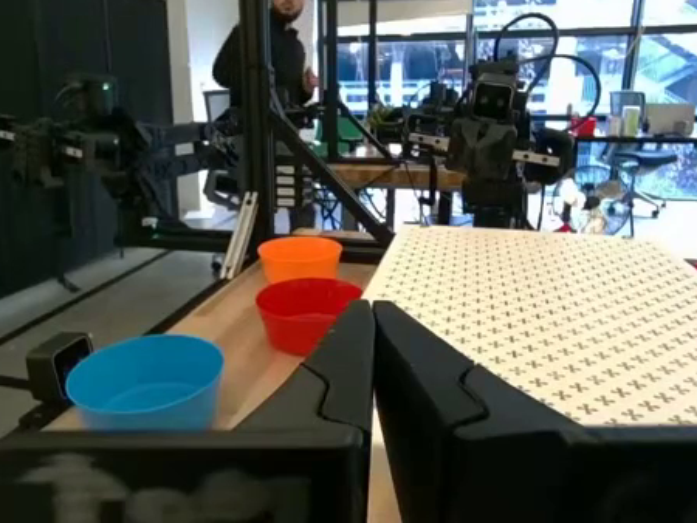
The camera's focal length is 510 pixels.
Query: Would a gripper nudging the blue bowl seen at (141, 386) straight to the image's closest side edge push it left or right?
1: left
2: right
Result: 1
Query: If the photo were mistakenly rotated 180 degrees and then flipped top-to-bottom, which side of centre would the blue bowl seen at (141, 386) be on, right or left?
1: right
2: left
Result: 1
